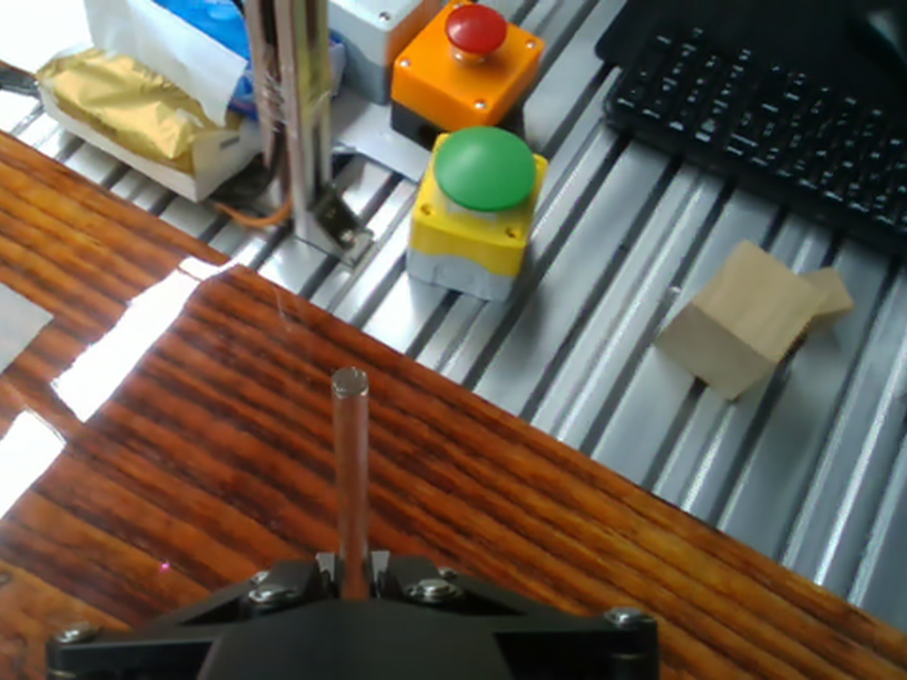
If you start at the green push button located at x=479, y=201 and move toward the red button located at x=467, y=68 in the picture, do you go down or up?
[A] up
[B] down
A
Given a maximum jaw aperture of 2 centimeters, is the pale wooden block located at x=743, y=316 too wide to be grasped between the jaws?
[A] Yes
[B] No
A
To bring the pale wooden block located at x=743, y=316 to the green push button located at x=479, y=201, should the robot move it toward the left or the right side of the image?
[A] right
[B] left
B
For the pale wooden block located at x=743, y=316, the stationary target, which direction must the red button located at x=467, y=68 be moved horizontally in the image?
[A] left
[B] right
B
